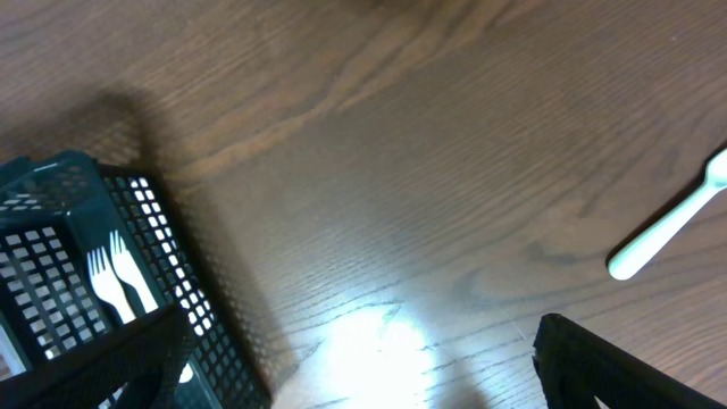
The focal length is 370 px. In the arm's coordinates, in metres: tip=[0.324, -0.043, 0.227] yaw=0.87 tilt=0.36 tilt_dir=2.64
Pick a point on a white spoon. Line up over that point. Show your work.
White spoon: pixel (644, 245)
Going straight down, the gripper lands at: (380, 222)
Error right in the image ≈ 0.226 m
Error up in the image ≈ -0.016 m
Image right, in the arm's axes = (cos(yaw), sin(yaw)) = (cos(0.87), sin(0.87)) = (0.645, 0.764)
Image up, in the arm's axes = (-sin(yaw), cos(yaw)) = (-0.764, 0.645)
Move = error right × image right + error up × image up = 0.226 × (0.645, 0.764) + (-0.016) × (-0.764, 0.645) = (0.158, 0.162) m
New position = tip + move = (0.324, -0.043) + (0.158, 0.162) = (0.482, 0.119) m
Distance to move = √(0.158² + 0.162²) = 0.226 m
Already lined up (within 0.02 m)? 0.226 ≥ 0.02, so no
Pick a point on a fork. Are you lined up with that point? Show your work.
Fork: pixel (105, 282)
Going straight down, the gripper lands at: (380, 222)
Error right in the image ≈ -0.259 m
Error up in the image ≈ -0.062 m
Image right, in the arm's axes = (cos(yaw), sin(yaw)) = (cos(0.87), sin(0.87)) = (0.645, 0.764)
Image up, in the arm's axes = (-sin(yaw), cos(yaw)) = (-0.764, 0.645)
Move = error right × image right + error up × image up = -0.259 × (0.645, 0.764) + (-0.062) × (-0.764, 0.645) = (-0.120, -0.238) m
New position = tip + move = (0.324, -0.043) + (-0.120, -0.238) = (0.204, -0.281) m
Distance to move = √((-0.120)² + (-0.238)²) = 0.267 m
Lined up (within 0.02 m)? 0.267 ≥ 0.02, so no
